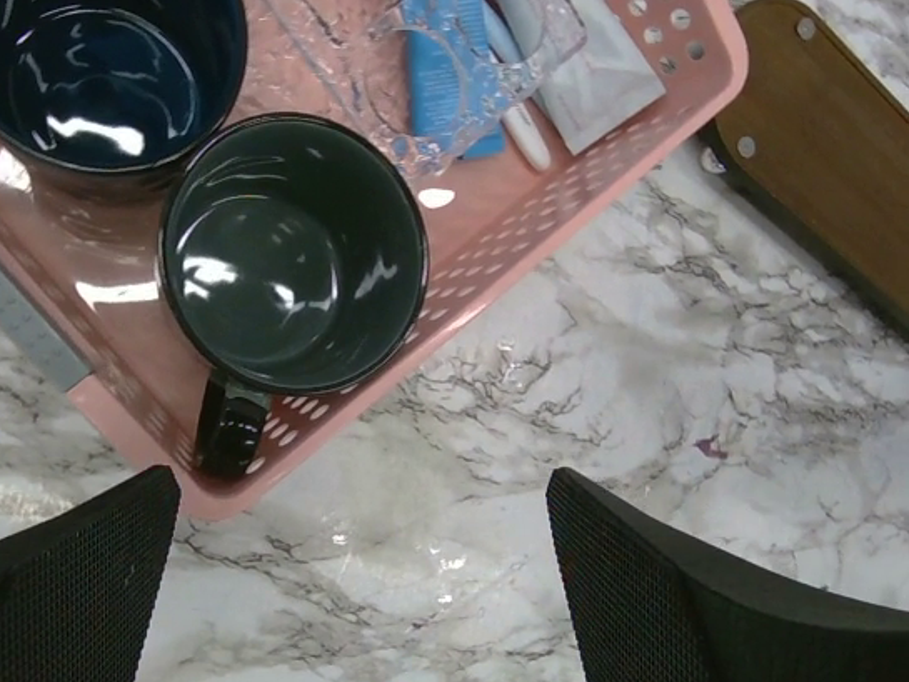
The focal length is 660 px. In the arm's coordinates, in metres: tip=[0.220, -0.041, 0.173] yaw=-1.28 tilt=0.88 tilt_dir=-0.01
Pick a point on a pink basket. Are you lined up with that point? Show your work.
Pink basket: at (552, 199)
Where the gripper would land, going straight down: (290, 442)
Error right in the image ~ 0.125 m
Error up in the image ~ 0.101 m
Image right, in the arm's axes = (cos(yaw), sin(yaw)) = (cos(-1.28), sin(-1.28)) = (0.287, -0.958)
Image up, in the arm's axes = (-sin(yaw), cos(yaw)) = (0.958, 0.287)
Move = error right * image right + error up * image up = 0.125 * (0.287, -0.958) + 0.101 * (0.958, 0.287) = (0.133, -0.091) m
Goal = tip + move = (0.220, -0.041) + (0.133, -0.091) = (0.353, -0.132) m
Distance to move = sqrt(0.133**2 + (-0.091)**2) = 0.161 m
Lined up (within 0.02 m)? 0.161 >= 0.02, so no
